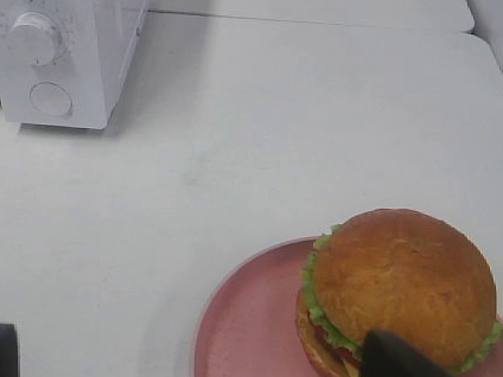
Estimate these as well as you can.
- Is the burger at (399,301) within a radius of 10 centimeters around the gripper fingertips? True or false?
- False
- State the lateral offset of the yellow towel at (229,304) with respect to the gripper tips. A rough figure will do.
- I don't see any yellow towel in this image.
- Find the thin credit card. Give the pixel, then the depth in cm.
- No thin credit card in view, so I can't say.
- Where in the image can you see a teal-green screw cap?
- I'd need a view that shows the teal-green screw cap, and this one doesn't.
